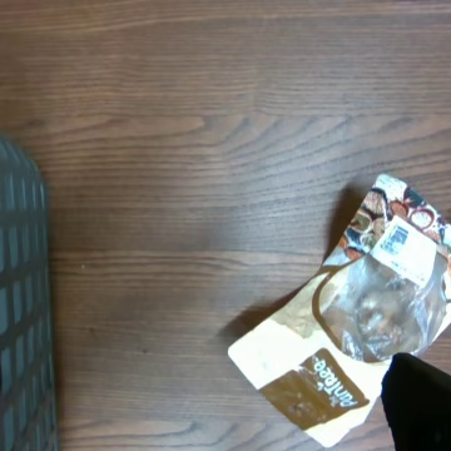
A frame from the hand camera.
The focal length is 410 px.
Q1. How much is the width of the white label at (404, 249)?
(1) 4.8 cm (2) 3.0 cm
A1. 1

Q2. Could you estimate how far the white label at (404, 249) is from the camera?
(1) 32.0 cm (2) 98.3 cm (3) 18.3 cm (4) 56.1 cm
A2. 1

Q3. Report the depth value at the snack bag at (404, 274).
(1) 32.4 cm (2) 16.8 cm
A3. 1

